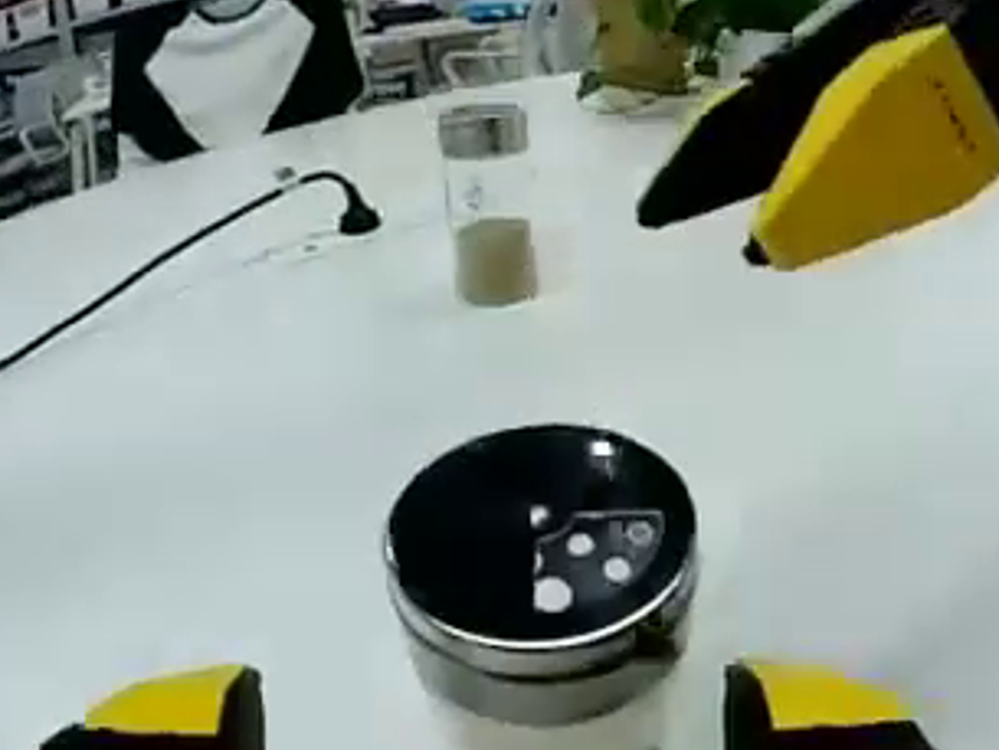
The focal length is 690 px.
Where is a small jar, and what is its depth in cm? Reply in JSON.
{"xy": [489, 178], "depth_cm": 40.9}
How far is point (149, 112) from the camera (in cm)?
107.5
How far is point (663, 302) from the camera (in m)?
0.44
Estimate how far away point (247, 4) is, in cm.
109.0
